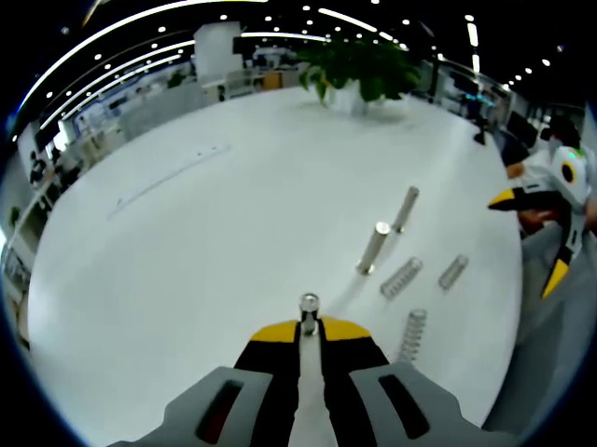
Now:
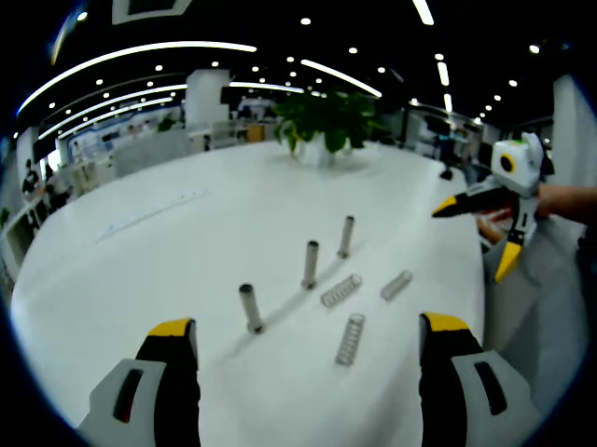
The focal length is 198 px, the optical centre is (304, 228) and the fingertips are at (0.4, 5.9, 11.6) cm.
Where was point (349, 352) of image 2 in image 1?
[411, 353]
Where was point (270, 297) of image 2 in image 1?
[324, 284]
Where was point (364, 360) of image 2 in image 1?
[423, 361]
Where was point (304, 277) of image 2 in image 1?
[361, 262]
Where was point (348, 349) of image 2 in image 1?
[410, 350]
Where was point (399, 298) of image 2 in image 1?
[456, 287]
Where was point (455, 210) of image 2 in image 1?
[511, 205]
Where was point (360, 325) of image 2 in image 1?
[422, 321]
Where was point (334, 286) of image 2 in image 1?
[394, 272]
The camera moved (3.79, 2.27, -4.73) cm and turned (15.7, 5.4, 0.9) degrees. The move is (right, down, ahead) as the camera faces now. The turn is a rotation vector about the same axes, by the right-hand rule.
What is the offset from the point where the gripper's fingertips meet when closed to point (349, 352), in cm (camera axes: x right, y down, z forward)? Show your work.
Same point in image 1: (411, 353)
Lens distortion: too large to triangulate
Estimated depth ≈ 14.7 cm
Right of the camera ≈ 3.9 cm
Down from the camera ≈ 11.0 cm
Offset = (right, down, depth) − fingertips = (3.9, 11.0, 14.7) − (0.4, 5.9, 11.6) = (3.5, 5.1, 3.1) cm
Is that point where the fingertips would close? no
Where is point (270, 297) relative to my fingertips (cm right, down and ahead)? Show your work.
Same point in image 1: (324, 284)
Lens distortion: small
With the camera's turn undone = (324, 284) rotated by (-15.7, -5.4, -0.9) degrees = (308, 349)
Shift in y = 349 − 297 = 52 px
Pixels from centre = 349 − 228 = 121 px
Depth = (focal length × move down − pixels from centre × move ahead) ÷ shift = (198 × 2.27 − 121 × (-4.73)) ÷ 52 = (449.46 − (-572.33)) ÷ 52 = 1021.79 ÷ 52 = 19.6 cm
Right of the camera ≈ -3.6 cm
Down from the camera ≈ 7.2 cm
Offset = (right, down, depth) − fingertips = (-3.6, 7.2, 19.6) − (0.4, 5.9, 11.6) = (-4.0, 1.3, 8.0) cm
Is that point where the fingertips would close? no
